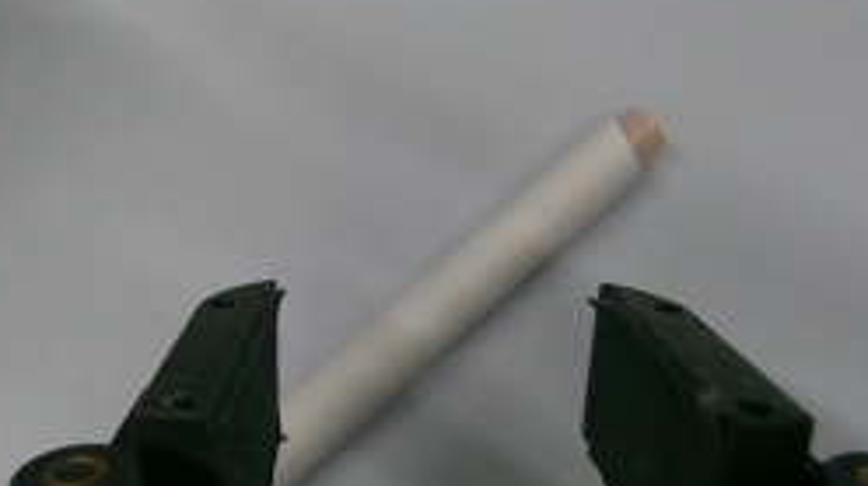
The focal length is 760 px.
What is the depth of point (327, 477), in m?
0.140
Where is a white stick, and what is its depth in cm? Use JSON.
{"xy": [400, 344], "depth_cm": 13.9}
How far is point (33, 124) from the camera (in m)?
0.167
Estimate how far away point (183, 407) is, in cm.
7.3
